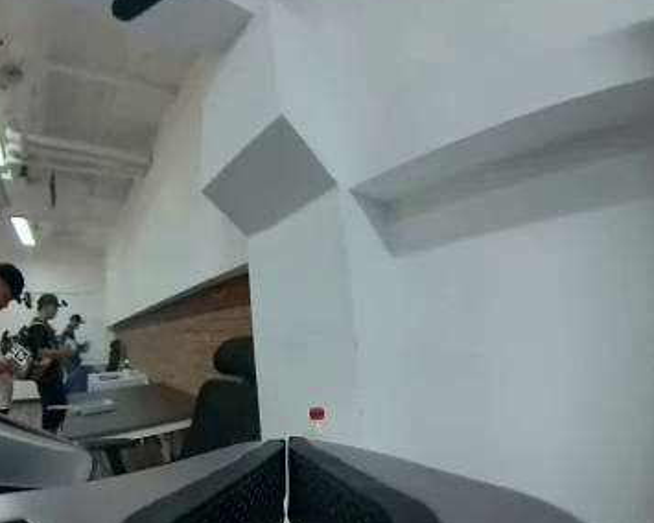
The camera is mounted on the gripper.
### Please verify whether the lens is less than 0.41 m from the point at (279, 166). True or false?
False.

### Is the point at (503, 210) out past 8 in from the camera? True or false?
True.

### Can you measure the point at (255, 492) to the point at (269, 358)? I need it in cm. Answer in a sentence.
The straight-line distance between the point at (255, 492) and the point at (269, 358) is 69.3 cm.

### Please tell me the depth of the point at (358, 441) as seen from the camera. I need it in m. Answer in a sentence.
The point at (358, 441) has a depth from the camera of 0.513 m.

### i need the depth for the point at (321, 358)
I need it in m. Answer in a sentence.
The camera sees the point at (321, 358) at a depth of 0.609 m.

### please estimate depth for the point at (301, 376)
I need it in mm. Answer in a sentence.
Seen from the camera, the point at (301, 376) lies at a depth of 641 mm.

